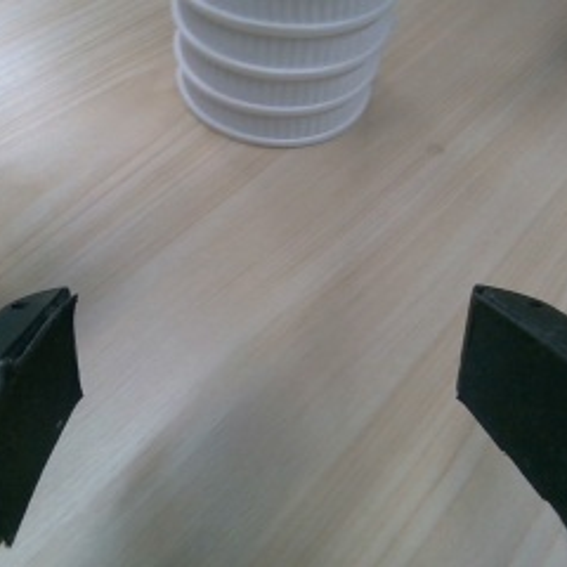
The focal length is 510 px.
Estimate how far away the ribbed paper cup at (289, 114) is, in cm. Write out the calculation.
Physical span ≈ 6.4 cm
Endpoints: (190, 107), (357, 120)
Apparent span = √((357 - 190)² + (120 - 107)²) = 168 px
Distance from the camera = focal length × physical span / apparent span = 510 × 6.4 / 168 = 19.4 cm
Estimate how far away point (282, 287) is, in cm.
16.3
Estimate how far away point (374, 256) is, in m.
0.169
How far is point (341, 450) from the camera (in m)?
0.138
